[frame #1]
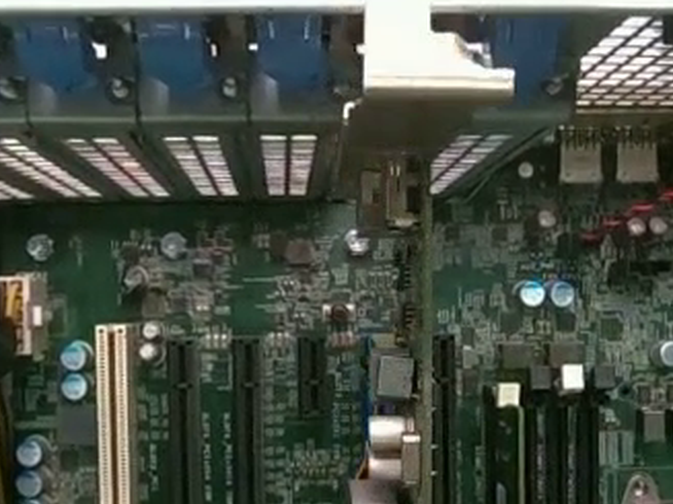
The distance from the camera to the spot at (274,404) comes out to 10 inches.
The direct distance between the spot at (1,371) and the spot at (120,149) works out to 3 inches.
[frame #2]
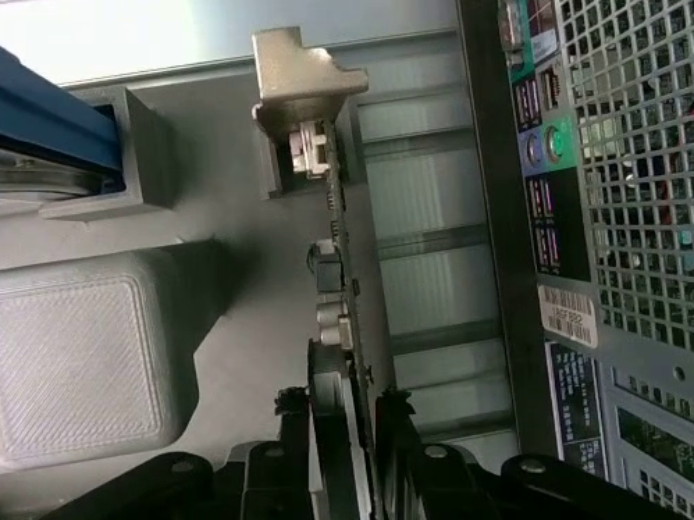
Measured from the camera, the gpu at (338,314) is 6 inches away.
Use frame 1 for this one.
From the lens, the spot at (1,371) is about 8 inches away.
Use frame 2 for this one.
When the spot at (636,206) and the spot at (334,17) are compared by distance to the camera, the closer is the spot at (636,206).
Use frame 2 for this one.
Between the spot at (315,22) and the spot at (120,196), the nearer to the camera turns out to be the spot at (120,196).
